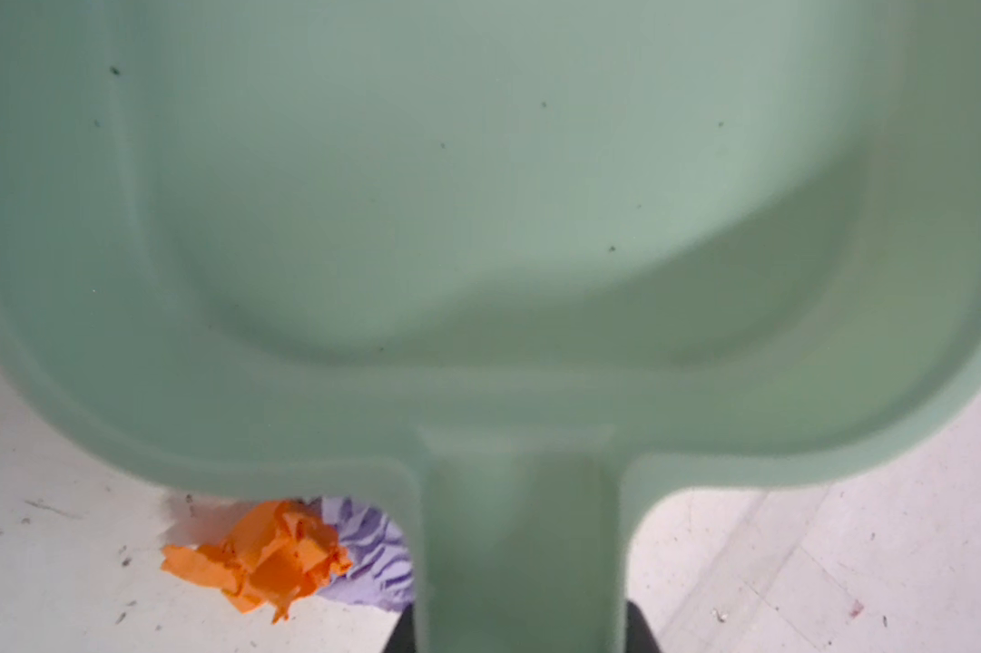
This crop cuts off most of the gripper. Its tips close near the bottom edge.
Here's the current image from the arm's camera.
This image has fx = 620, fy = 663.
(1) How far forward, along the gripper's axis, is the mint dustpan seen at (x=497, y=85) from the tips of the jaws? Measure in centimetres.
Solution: 4.2 cm forward.
